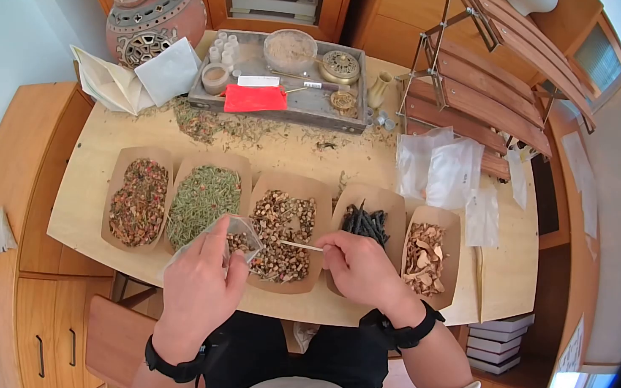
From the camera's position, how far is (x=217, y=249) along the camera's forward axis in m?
0.26

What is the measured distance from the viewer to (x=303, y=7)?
62.0cm

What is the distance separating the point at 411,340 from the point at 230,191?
33.1 cm

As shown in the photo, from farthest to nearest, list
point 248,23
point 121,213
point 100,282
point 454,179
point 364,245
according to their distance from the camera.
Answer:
point 100,282 > point 248,23 > point 454,179 > point 121,213 > point 364,245

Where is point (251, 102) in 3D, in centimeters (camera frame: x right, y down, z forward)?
(-9.0, -14.1, 37.8)

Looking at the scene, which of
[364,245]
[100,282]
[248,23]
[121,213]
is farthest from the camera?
[100,282]

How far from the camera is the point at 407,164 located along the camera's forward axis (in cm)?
42.1

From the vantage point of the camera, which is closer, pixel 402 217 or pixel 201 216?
pixel 201 216

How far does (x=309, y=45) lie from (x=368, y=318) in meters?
0.47

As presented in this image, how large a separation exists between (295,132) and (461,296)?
0.44 meters

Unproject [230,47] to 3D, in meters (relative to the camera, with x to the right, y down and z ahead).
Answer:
(-0.140, -0.267, 0.403)

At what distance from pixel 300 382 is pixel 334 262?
273 millimetres

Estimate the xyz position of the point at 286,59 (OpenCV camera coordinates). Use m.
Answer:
(-0.038, -0.239, 0.423)

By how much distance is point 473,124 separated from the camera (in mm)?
473

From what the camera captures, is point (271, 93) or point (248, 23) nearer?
point (271, 93)

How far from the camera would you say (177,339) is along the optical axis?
213mm

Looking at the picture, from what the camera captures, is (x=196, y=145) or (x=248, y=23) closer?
(x=196, y=145)

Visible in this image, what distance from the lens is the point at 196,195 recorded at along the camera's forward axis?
1.200 ft

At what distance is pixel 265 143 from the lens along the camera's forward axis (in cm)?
42.5

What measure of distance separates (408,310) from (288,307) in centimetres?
18.0

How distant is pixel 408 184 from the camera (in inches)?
16.86

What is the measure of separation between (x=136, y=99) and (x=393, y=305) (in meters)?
0.49

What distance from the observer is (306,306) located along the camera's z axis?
371mm
